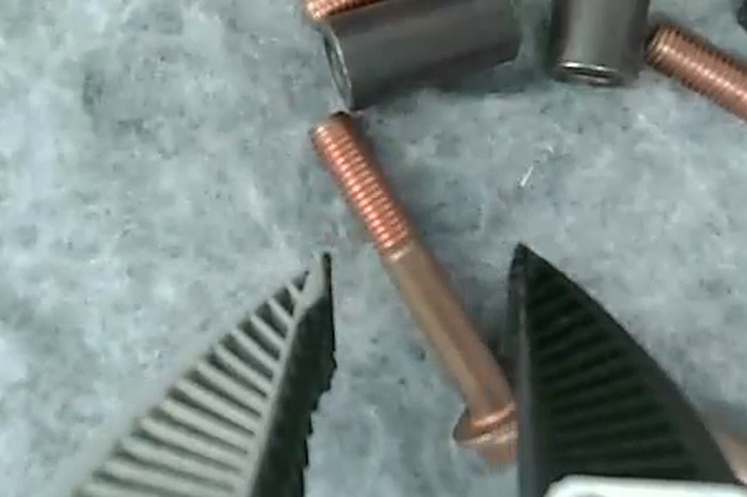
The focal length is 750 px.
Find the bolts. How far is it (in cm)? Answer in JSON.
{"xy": [420, 275], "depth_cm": 14.1}
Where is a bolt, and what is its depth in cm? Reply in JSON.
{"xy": [371, 201], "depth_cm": 14.1}
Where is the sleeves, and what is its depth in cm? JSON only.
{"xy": [423, 35], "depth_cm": 13.5}
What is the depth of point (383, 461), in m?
0.152
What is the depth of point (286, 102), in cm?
14.7
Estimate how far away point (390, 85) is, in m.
0.137
